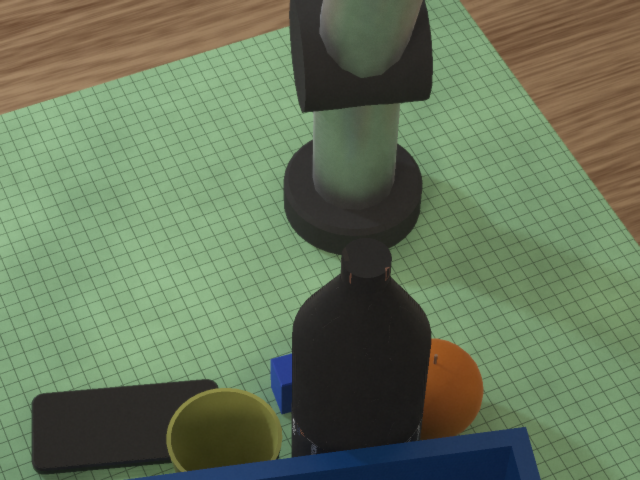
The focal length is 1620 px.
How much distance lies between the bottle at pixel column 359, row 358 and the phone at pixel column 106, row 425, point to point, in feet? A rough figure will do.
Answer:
1 foot
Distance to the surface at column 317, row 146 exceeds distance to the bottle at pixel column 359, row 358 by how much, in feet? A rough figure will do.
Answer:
1 foot
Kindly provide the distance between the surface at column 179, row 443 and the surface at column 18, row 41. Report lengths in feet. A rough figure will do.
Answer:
5 feet
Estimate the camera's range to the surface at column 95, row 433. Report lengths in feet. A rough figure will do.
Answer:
4 feet
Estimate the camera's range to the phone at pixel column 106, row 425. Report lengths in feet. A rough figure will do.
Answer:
4 feet
